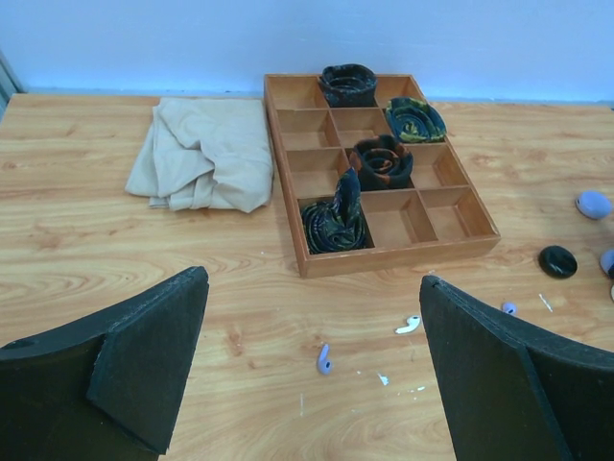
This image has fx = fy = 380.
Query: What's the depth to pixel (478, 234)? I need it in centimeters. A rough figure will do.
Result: 51 cm.
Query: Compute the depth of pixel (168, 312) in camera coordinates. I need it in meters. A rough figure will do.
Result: 0.11 m.
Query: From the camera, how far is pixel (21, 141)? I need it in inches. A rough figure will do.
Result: 21 in.
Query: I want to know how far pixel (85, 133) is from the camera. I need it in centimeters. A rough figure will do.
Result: 55 cm.
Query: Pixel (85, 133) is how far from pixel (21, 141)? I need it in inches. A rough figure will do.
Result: 3 in.
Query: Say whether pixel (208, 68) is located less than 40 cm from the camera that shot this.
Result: No.
